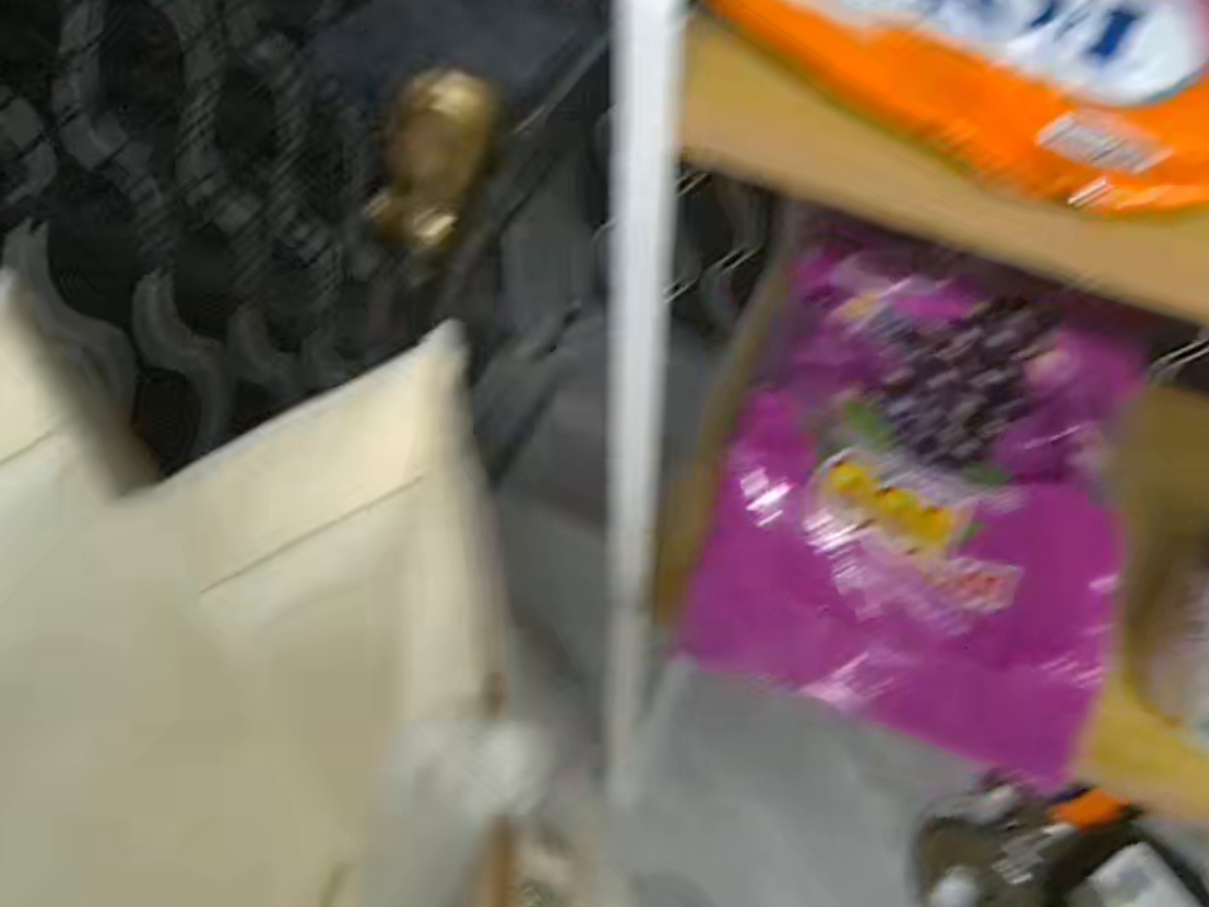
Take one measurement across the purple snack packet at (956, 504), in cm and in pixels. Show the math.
Physical size ≈ 12.3 cm
Edges: (737, 427), (1120, 562)
Size in pixels = sqrt((1120 - 737)^2 + (562 - 427)^2) = 406 px
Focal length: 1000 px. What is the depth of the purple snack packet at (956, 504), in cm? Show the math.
Distance = focal length * physical size / size in pixels = 1000 * 12.3 / 406 = 30.3 cm
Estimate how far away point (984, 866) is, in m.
0.462
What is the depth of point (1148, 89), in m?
0.201
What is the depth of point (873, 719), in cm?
31.0
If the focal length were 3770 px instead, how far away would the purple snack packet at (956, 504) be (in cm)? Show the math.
Distance = focal length * physical size / size in pixels = 3770 * 12.3 / 406 = 114.2 cm
